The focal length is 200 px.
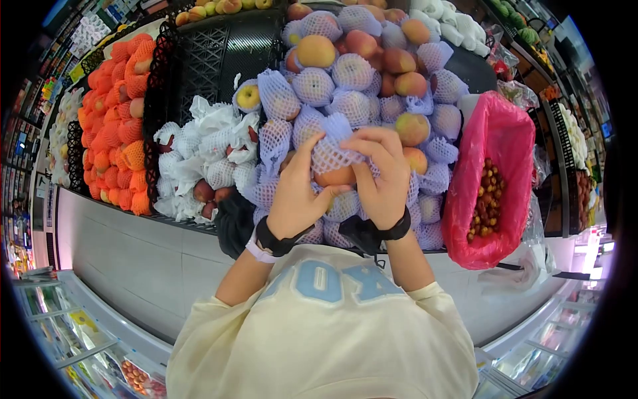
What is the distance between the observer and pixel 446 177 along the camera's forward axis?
34.6 centimetres

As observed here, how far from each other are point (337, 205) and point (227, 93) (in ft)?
1.397

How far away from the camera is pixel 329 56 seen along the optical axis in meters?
0.343

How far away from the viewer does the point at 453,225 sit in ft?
1.213

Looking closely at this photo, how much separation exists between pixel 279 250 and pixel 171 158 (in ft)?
1.424

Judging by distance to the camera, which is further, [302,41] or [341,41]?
[341,41]

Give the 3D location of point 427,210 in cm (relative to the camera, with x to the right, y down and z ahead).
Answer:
(28.2, 5.2, 42.0)

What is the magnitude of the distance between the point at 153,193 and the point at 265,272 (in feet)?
1.521

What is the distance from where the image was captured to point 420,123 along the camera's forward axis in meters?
0.373

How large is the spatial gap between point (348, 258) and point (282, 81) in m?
0.347

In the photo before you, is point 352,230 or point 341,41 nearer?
point 352,230

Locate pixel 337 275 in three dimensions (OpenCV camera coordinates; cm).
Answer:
(4.2, 12.4, 26.9)

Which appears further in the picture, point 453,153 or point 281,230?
point 453,153

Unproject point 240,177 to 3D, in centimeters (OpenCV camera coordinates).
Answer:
(-16.1, -2.5, 46.6)

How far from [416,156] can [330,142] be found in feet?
0.804

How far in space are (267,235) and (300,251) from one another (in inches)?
4.24

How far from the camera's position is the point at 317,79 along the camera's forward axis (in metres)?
0.352

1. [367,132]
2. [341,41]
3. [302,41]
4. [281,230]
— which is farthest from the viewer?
[341,41]

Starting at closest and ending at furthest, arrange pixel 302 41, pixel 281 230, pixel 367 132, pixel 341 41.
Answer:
pixel 367 132 → pixel 281 230 → pixel 302 41 → pixel 341 41

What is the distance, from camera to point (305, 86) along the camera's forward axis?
361 millimetres

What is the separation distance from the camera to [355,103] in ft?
1.183

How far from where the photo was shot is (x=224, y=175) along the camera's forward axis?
484mm

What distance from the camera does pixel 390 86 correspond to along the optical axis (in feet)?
1.362
